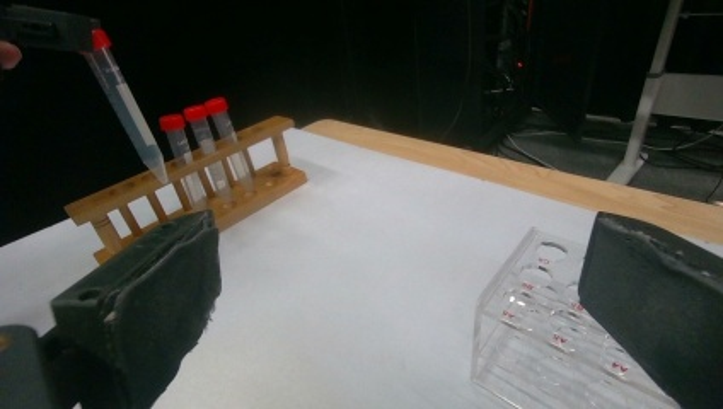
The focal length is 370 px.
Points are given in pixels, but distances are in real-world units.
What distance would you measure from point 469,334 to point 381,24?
146.0 cm

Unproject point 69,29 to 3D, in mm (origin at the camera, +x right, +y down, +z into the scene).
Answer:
(-189, -113, 239)

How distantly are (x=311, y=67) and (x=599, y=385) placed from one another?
1.53 meters

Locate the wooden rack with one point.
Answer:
[183, 183]

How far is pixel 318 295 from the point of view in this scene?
313mm

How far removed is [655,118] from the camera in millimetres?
1756

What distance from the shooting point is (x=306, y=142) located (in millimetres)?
602

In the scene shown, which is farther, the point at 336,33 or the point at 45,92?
the point at 336,33

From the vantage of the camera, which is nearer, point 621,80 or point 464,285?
point 464,285

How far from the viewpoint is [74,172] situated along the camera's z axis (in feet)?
3.10

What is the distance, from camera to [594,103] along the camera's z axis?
184.7cm

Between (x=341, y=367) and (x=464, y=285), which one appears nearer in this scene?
(x=341, y=367)

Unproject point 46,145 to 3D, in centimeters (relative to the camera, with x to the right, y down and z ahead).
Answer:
(-75.7, -13.9, 88.6)

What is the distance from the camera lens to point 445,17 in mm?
1353

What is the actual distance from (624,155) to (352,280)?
1.58 metres

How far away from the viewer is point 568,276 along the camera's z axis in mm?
204

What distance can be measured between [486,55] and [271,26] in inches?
40.22

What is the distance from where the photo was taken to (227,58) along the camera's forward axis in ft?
4.05
